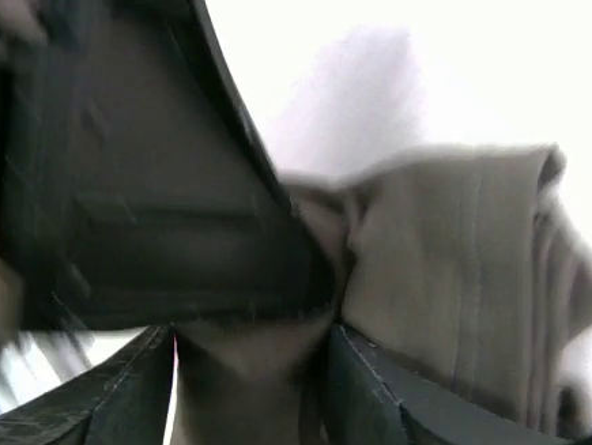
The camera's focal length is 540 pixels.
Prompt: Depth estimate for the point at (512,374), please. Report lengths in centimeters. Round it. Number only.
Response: 12

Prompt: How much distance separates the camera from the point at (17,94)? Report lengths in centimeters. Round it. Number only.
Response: 8

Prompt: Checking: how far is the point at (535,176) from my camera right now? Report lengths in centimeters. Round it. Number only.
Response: 13

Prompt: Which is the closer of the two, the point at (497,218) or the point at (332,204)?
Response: point at (497,218)

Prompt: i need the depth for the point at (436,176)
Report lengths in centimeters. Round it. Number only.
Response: 14

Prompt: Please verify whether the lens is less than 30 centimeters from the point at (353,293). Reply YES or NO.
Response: YES

